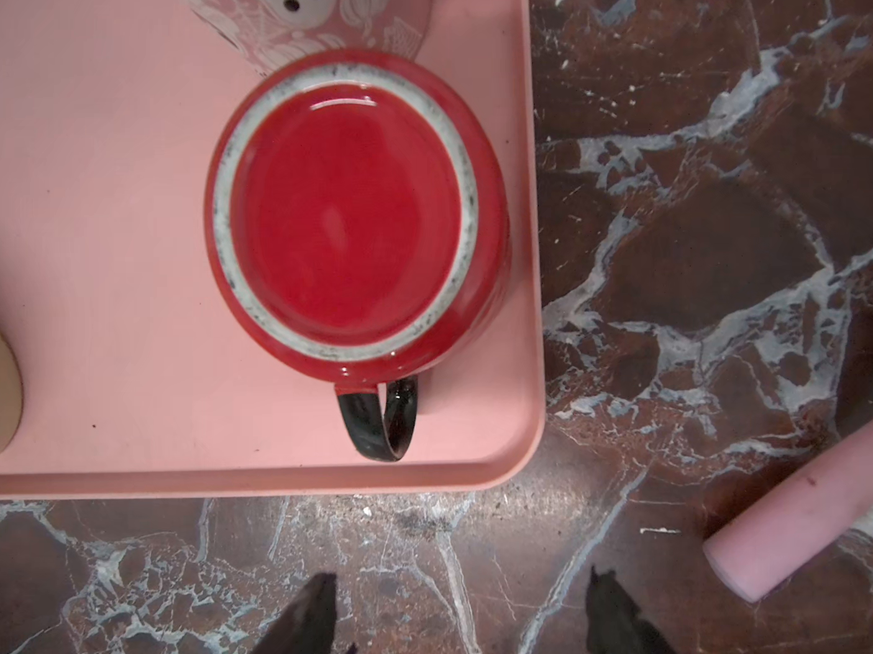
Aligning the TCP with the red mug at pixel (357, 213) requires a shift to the left.
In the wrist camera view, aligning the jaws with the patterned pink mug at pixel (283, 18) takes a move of six centimetres to the left and twelve centimetres up.
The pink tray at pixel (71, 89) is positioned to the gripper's left.
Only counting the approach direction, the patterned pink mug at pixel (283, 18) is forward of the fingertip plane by ten centimetres.
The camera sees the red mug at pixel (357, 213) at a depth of eleven centimetres.
